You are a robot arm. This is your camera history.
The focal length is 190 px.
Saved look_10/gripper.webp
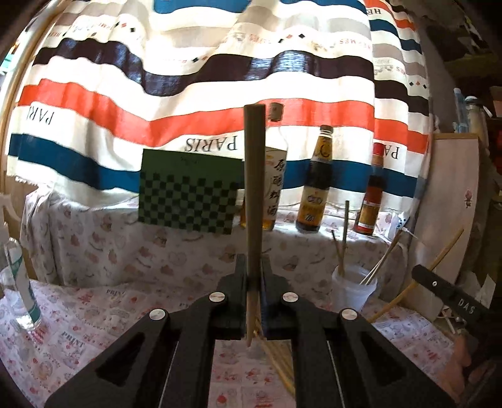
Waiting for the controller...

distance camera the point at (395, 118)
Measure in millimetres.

372

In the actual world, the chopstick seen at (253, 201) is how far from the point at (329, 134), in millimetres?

398

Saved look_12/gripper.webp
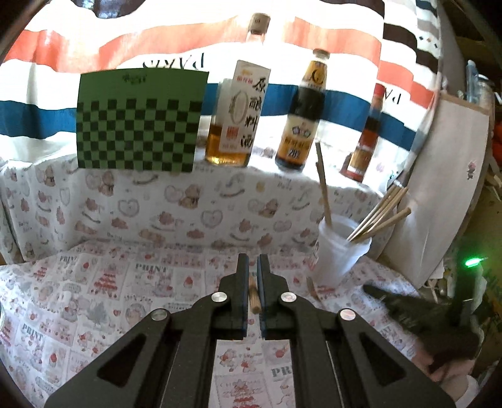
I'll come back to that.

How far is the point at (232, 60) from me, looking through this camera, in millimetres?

209

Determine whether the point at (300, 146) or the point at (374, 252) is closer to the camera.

point at (300, 146)

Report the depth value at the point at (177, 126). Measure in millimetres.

205

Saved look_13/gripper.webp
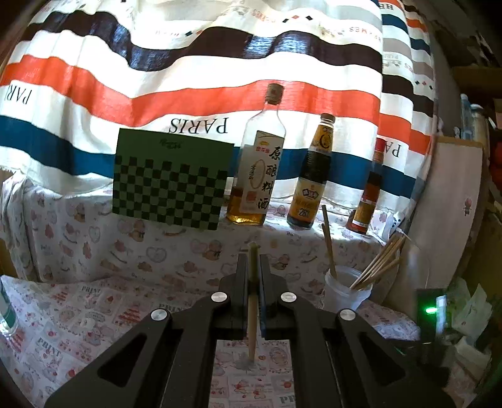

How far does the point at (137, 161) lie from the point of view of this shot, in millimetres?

235

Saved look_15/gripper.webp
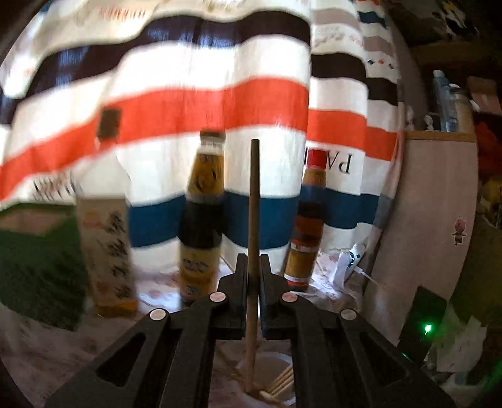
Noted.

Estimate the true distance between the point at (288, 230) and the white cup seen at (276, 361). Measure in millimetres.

201

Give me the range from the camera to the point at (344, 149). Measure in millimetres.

288

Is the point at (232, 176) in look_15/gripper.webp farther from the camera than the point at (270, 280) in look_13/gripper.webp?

yep

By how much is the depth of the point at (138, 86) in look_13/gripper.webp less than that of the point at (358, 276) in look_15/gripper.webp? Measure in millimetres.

81

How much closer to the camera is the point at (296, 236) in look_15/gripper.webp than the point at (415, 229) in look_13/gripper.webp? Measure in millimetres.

82

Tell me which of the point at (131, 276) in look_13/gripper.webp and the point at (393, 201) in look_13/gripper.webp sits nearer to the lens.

point at (131, 276) in look_13/gripper.webp

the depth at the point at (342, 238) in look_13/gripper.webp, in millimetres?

388

